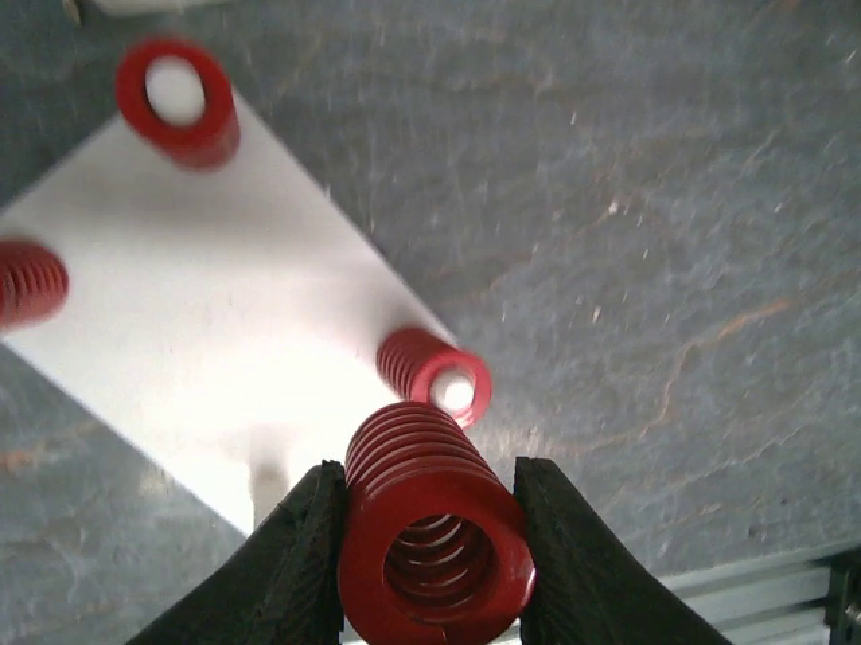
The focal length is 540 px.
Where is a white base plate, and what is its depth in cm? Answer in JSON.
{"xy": [222, 323], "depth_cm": 20.7}
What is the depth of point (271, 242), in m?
0.208
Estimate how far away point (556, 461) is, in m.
0.287
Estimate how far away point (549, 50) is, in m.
0.247
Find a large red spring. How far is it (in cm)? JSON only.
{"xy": [435, 567], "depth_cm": 9.5}
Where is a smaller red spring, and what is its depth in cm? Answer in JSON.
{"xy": [34, 274], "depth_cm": 16.8}
